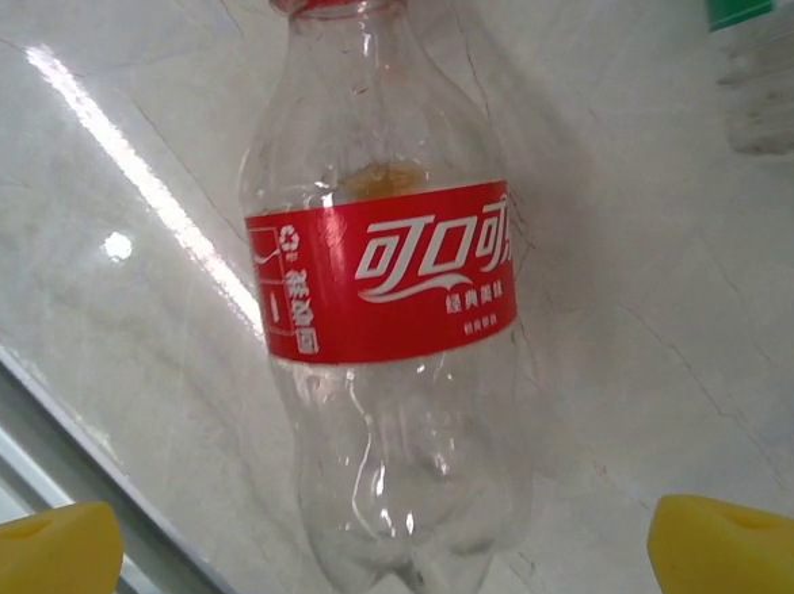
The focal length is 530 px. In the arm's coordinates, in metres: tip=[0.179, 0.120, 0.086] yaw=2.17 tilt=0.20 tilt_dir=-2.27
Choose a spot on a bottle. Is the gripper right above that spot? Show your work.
Bottle: at (374, 199)
Going straight down, the gripper lands at: (390, 413)
Error right in the image ≈ -0.002 m
Error up in the image ≈ 0.056 m
Image right, in the arm's axes = (cos(yaw), sin(yaw)) = (cos(2.17), sin(2.17)) = (-0.564, 0.826)
Image up, in the arm's axes = (-sin(yaw), cos(yaw)) = (-0.826, -0.564)
Move = error right × image right + error up × image up = -0.002 × (-0.564, 0.826) + 0.056 × (-0.826, -0.564) = (-0.045, -0.033) m
Goal = tip + move = (0.179, 0.120) + (-0.045, -0.033) = (0.134, 0.087) m
Length of the move = √((-0.045)² + (-0.033)²) = 0.056 m
Lined up (within 0.02 m)? 0.056 ≥ 0.02, so no
